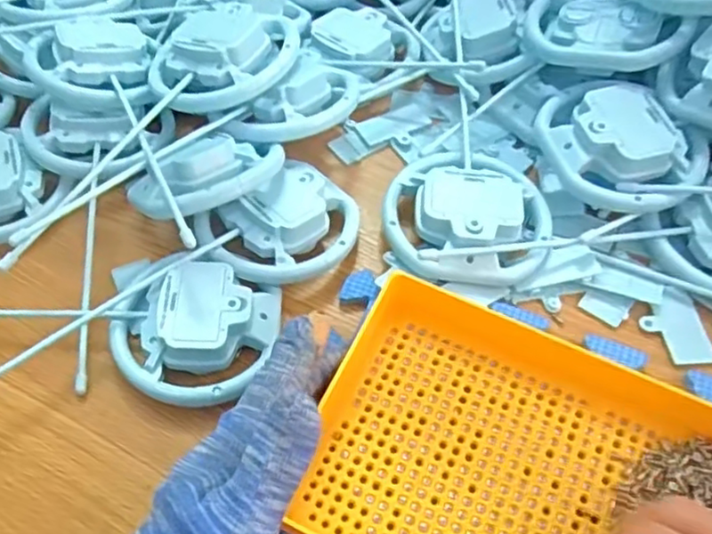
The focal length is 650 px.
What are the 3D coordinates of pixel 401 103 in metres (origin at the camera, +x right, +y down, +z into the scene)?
(0.035, -0.128, 0.523)

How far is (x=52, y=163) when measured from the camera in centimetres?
44.5

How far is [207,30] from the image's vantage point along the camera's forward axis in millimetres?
438

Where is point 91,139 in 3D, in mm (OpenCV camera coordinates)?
(-186, -90, 443)

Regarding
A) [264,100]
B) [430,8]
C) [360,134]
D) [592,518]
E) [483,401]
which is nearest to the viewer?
[592,518]

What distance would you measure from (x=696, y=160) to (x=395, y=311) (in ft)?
0.722

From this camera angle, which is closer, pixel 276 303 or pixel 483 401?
pixel 483 401

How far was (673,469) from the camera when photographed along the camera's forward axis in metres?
0.331

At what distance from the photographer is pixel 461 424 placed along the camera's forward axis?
1.129 feet

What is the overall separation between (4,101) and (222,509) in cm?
39.9

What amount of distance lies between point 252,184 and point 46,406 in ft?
0.584

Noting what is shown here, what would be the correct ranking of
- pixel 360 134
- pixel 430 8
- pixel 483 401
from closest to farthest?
pixel 483 401, pixel 360 134, pixel 430 8

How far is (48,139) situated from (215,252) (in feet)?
0.512

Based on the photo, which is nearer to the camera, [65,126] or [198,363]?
[198,363]

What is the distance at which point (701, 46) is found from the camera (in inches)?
17.25

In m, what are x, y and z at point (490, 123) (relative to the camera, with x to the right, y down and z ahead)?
(0.098, -0.105, 0.495)

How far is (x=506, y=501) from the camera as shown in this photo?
0.323 metres

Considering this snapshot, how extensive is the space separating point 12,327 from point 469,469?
0.917ft

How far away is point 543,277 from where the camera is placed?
41.6 centimetres

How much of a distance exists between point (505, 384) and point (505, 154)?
0.625ft

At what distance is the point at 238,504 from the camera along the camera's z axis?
0.236 meters

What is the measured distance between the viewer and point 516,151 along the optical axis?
484mm

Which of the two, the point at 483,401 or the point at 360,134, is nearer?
the point at 483,401
